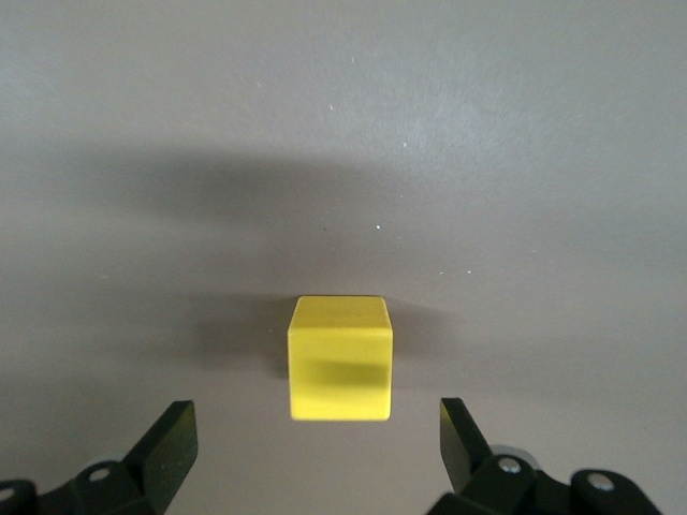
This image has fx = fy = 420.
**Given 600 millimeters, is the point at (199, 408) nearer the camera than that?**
Yes.

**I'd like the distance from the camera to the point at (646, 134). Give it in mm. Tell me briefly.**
The point at (646, 134) sits 219 millimeters from the camera.

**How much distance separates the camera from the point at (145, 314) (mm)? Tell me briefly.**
The distance between the lens and the point at (145, 314) is 245 millimeters.

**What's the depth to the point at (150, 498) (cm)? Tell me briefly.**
The camera sees the point at (150, 498) at a depth of 11.3 centimeters.

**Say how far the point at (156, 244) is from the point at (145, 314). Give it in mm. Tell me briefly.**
From the point at (156, 244) to the point at (145, 314) it is 44 millimeters.

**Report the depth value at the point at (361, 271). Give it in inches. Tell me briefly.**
The camera sees the point at (361, 271) at a depth of 9.4 inches.

